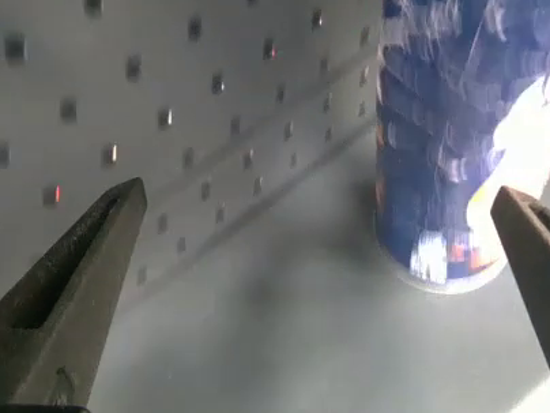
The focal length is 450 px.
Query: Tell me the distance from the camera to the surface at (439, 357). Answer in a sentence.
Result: The surface at (439, 357) lies at roughly 19.4 cm from the camera.
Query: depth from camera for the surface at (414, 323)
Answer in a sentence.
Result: Looking through the camera, the surface at (414, 323) is about 20.3 cm away.
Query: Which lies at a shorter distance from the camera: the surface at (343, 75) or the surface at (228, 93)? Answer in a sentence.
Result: Checking the surface at (343, 75) against the surface at (228, 93), the one with less depth is the surface at (228, 93).
